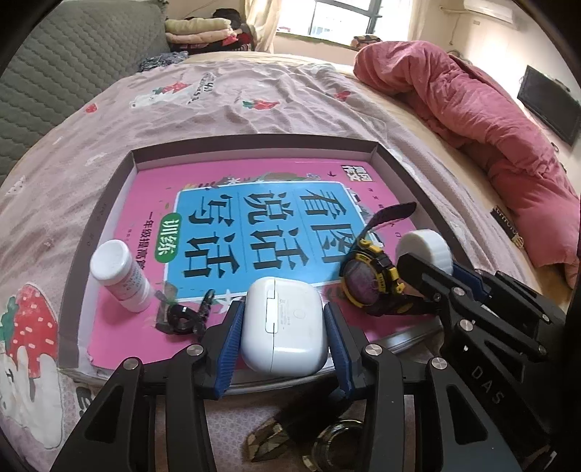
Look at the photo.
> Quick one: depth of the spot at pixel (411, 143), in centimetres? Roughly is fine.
Approx. 33 centimetres
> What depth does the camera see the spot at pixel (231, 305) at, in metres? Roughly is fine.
Approx. 0.11 metres
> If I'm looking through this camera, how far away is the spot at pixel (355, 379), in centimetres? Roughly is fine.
Approx. 7 centimetres
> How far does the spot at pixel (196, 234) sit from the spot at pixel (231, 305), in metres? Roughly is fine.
Approx. 0.08 metres
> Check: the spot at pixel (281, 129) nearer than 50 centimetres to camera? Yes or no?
Yes
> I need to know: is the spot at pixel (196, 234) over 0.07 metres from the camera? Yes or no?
Yes
